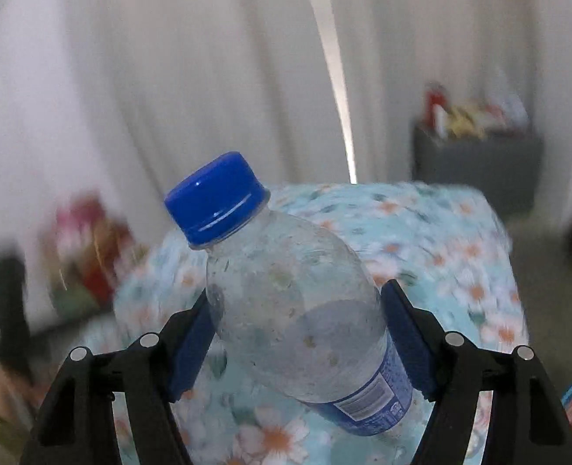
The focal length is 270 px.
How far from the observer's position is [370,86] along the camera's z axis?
36.44 inches

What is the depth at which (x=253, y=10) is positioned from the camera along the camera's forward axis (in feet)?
2.514

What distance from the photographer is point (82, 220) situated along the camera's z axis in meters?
1.076

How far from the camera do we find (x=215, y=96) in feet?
3.225

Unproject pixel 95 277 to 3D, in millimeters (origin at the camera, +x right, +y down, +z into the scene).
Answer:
(-930, 233, 1066)

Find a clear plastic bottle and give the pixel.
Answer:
(299, 293)

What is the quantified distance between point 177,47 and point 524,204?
5.426ft

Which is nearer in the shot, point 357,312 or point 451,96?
point 357,312

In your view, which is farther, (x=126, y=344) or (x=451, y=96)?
(x=451, y=96)

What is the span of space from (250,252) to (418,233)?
33.4 centimetres

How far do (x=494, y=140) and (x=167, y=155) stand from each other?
1.381 meters

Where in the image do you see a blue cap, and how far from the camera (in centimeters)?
(216, 197), 8.1 centimeters

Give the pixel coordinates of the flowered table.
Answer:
[434,228]

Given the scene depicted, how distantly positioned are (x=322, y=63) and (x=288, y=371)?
107.9 cm

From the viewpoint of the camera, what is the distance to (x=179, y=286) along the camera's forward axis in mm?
408

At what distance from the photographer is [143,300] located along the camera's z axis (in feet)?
1.272

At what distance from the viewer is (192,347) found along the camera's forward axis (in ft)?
0.272

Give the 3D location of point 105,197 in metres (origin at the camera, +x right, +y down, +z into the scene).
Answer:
(-0.924, -0.162, 1.142)

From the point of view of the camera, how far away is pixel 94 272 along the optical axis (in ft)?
3.476
